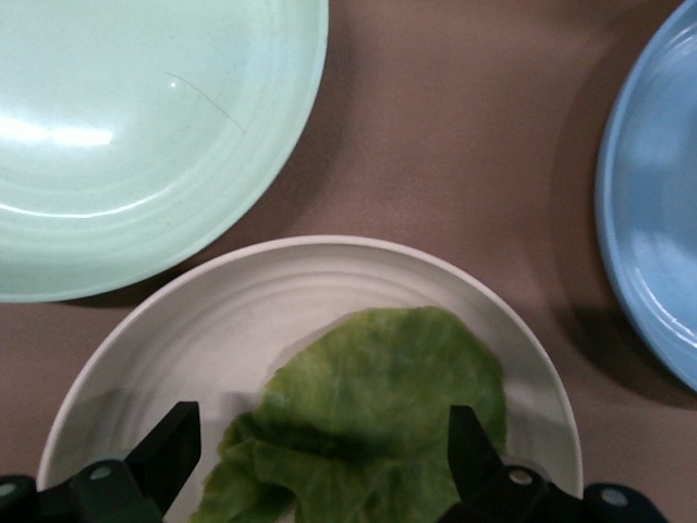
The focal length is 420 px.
> Should the robot shift its gripper right or left to close the space between the gripper and the lettuce at (371, 403)?
Right
> In the image, to move the lettuce at (371, 403) to the beige plate at (327, 263), is the direction down or up?
Up
